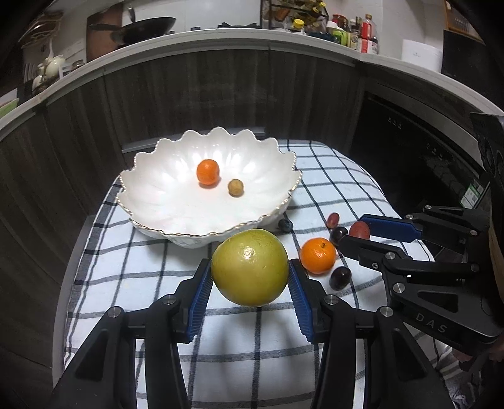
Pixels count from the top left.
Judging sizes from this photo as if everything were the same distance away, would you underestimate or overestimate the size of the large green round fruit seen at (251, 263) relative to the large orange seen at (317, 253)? Overestimate.
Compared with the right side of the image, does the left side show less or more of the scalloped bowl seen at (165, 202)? More.
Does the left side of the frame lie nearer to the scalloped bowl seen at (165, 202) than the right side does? Yes.
